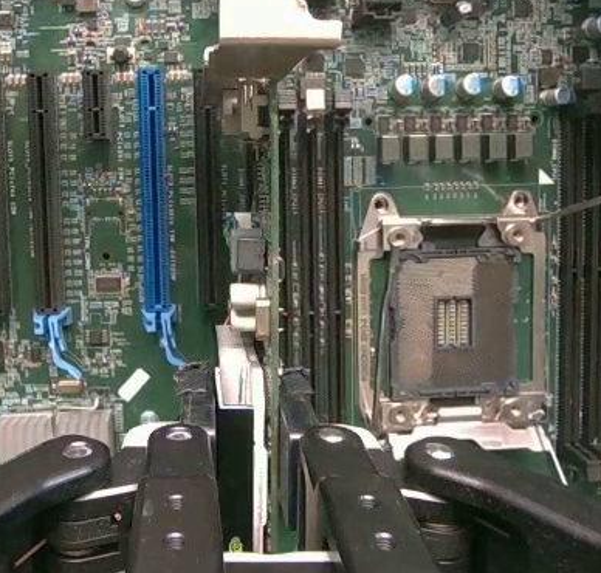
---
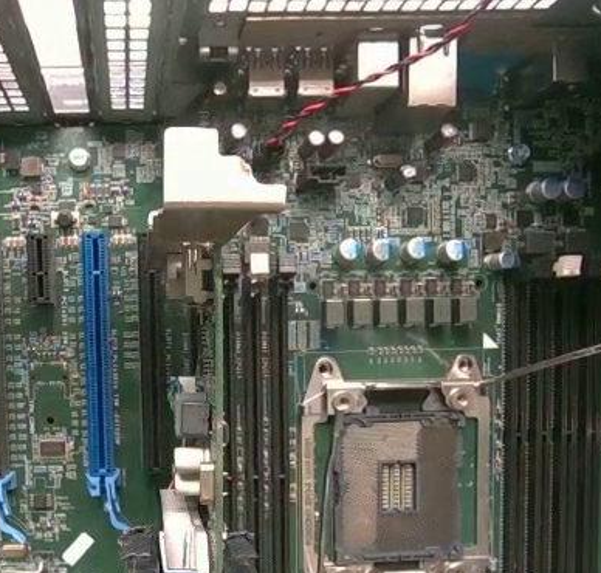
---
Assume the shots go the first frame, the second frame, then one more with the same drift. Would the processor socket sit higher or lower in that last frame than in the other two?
Lower
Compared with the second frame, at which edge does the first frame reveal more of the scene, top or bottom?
Bottom
